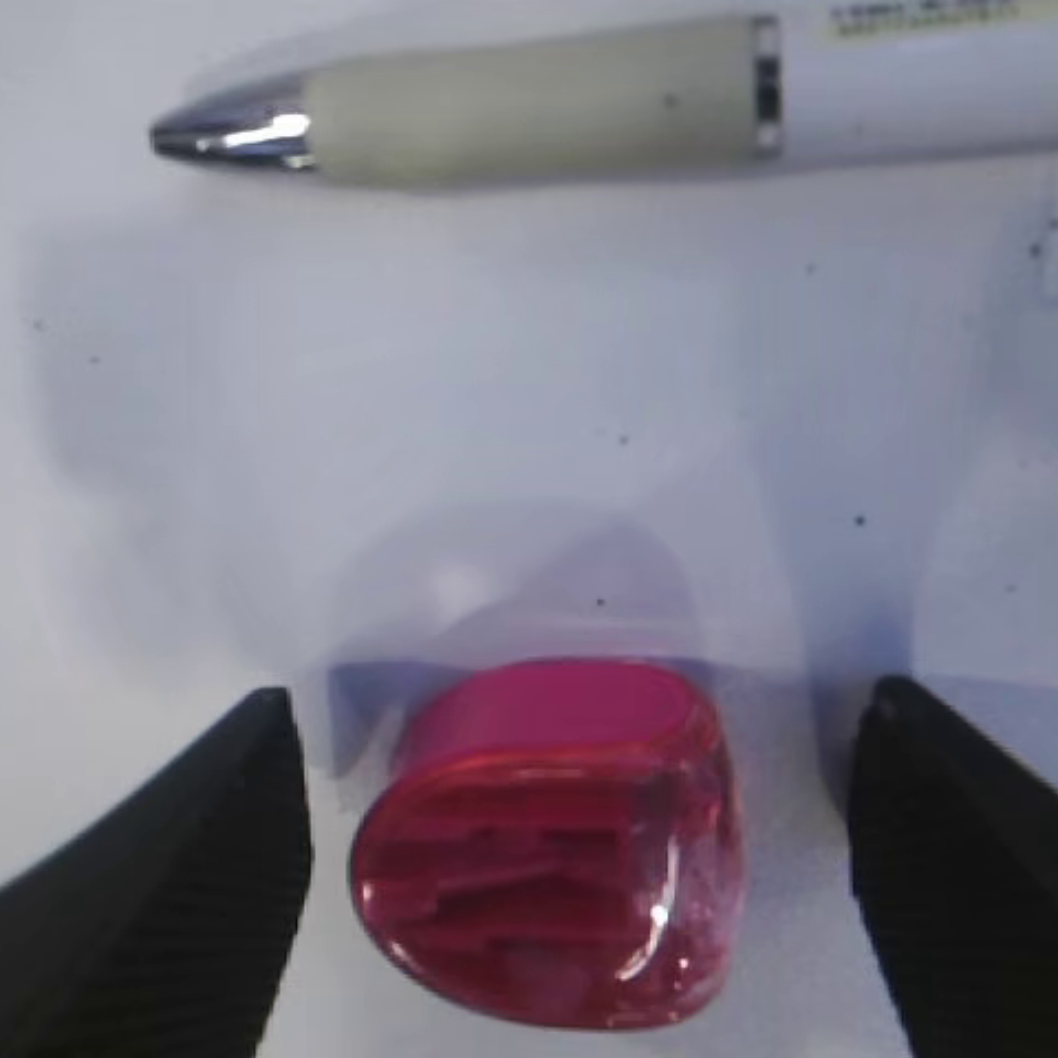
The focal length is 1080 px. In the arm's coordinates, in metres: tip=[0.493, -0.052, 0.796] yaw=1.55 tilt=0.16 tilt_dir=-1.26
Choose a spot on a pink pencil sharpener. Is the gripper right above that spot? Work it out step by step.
Pink pencil sharpener: pixel (549, 851)
Where the gripper would land: (573, 713)
Gap right in the image ≈ 0.000 m
Gap up in the image ≈ -0.005 m
Image right, in the arm's axes = (cos(yaw), sin(yaw)) = (cos(1.55), sin(1.55)) = (0.021, 1.000)
Image up, in the arm's axes = (-sin(yaw), cos(yaw)) = (-1.000, 0.021)
Move = gap right · image right + gap up · image up = 0.000 · (0.021, 1.000) + (-0.005) · (-1.000, 0.021) = (0.005, 0.000) m
Goal = tip + move = (0.493, -0.052) + (0.005, 0.000) = (0.498, -0.052) m
Length of the move = √(0.005² + 0.000²) = 0.005 m
Lined up (within 0.02 m)? 0.005 < 0.02, so yes
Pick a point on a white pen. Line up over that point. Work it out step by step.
White pen: pixel (713, 100)
Where the gripper would land: (573, 713)
Gap right in the image ≈ 0.012 m
Gap up in the image ≈ 0.066 m
Image right, in the arm's axes = (cos(yaw), sin(yaw)) = (cos(1.55), sin(1.55)) = (0.021, 1.000)
Image up, in the arm's axes = (-sin(yaw), cos(yaw)) = (-1.000, 0.021)
Move = gap right · image right + gap up · image up = 0.012 · (0.021, 1.000) + 0.066 · (-1.000, 0.021) = (-0.066, 0.013) m
Goal = tip + move = (0.493, -0.052) + (-0.066, 0.013) = (0.427, -0.039) m
Length of the move = √((-0.066)² + 0.013²) = 0.067 m
Lined up to begin with (within 0.02 m)? 0.067 ≥ 0.02, so no
